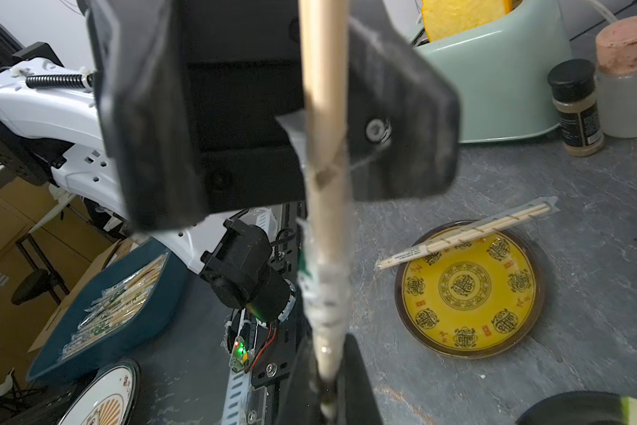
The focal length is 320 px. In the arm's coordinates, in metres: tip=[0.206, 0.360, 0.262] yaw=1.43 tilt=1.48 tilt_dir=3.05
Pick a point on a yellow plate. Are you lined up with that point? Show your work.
Yellow plate: pixel (469, 293)
Where the gripper would land if lowered vertically: below the image
Gap right in the image ≈ 0.034 m
Gap up in the image ≈ 0.169 m
Image right, in the arm's axes = (cos(yaw), sin(yaw)) = (cos(1.43), sin(1.43)) = (0.140, 0.990)
Image up, in the arm's axes = (-sin(yaw), cos(yaw)) = (-0.990, 0.140)
Move = gap right × image right + gap up × image up = 0.034 × (0.140, 0.990) + 0.169 × (-0.990, 0.140) = (-0.163, 0.057) m
New position = tip + move = (0.206, 0.360) + (-0.163, 0.057) = (0.043, 0.417) m
Length of the move = √((-0.163)² + 0.057²) = 0.173 m
Lined up (within 0.02 m)? 0.173 ≥ 0.02, so no
